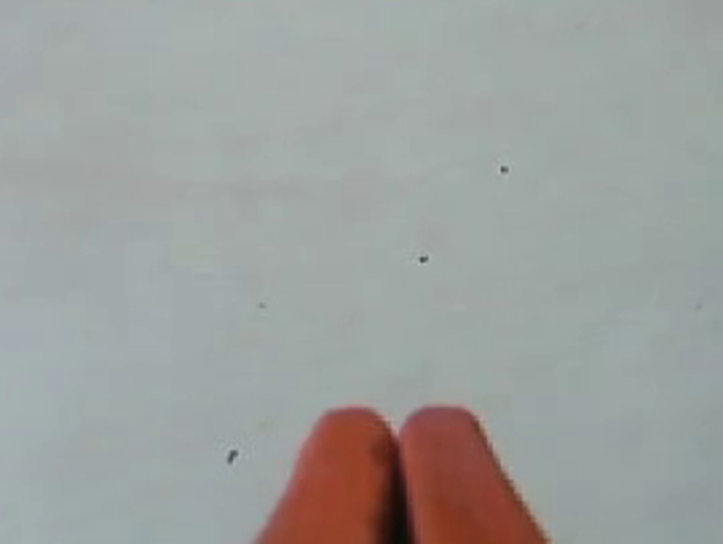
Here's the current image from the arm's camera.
Tell me the distance between the camera and the spot at 362,6. Report lengths in centimetres. Tell me briefly.
Answer:
Roughly 36.8 cm.
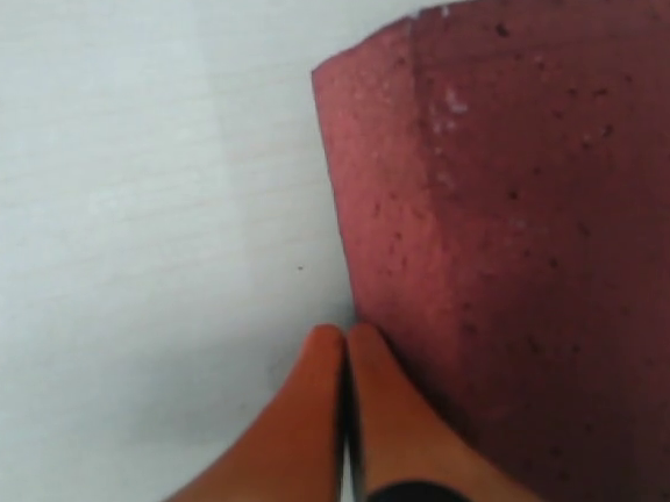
Tell me the distance between the camera and the spot at 129,251. Report lengths in centimetres. Tell me briefly.
Answer:
Roughly 13.0 cm.
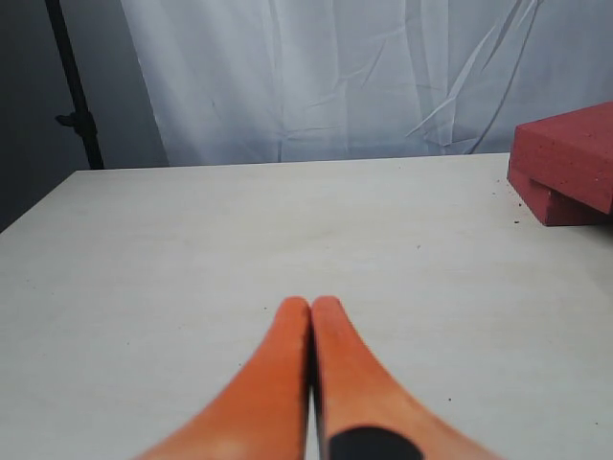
Tell me the distance between the camera and the spot at 333,377. Report lengths in centimetres. Tell me briefly.
Answer:
Roughly 8.0 cm.
